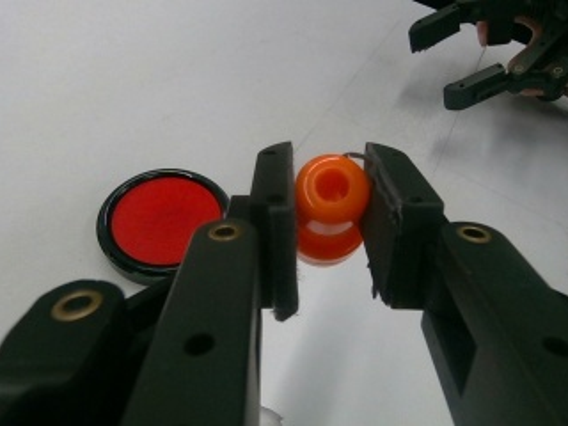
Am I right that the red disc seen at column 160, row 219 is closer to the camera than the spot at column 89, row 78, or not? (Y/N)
Y.
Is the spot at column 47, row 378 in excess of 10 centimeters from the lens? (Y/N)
N.
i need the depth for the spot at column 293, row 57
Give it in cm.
About 33.0 centimeters.
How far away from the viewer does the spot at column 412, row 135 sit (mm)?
About 295 millimeters.
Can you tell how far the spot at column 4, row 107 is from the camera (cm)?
About 24.9 centimeters.
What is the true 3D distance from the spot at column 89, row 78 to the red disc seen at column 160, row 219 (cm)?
About 14.1 centimeters.
